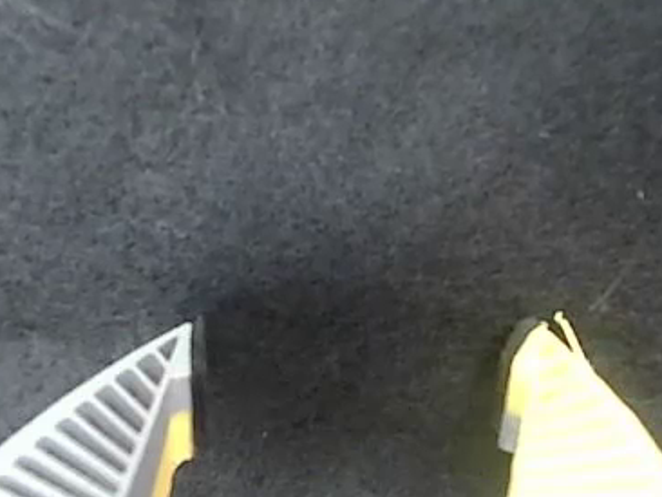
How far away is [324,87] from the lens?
109mm

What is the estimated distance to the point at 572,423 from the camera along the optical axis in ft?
0.340

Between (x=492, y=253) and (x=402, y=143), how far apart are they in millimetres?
22

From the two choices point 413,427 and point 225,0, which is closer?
point 225,0

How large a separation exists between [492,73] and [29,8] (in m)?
0.061

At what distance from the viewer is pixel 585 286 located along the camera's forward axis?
12.4 cm

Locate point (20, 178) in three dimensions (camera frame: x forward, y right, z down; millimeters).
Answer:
(111, -43, -10)

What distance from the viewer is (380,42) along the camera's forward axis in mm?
107

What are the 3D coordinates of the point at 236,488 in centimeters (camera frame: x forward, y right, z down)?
(13.4, -1.6, 3.9)

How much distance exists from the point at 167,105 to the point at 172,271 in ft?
0.082

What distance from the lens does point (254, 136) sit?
0.364 feet

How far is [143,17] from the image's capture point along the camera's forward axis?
0.338 feet

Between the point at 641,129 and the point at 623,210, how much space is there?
0.038 feet

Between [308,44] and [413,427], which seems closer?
[308,44]

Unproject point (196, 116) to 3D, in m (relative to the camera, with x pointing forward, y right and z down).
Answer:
(0.109, -0.018, -0.018)

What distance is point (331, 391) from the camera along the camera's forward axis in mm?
128

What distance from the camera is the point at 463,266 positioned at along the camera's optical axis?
0.122 metres

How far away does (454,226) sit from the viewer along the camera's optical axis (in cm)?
11.9

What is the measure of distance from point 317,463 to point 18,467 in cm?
5.5
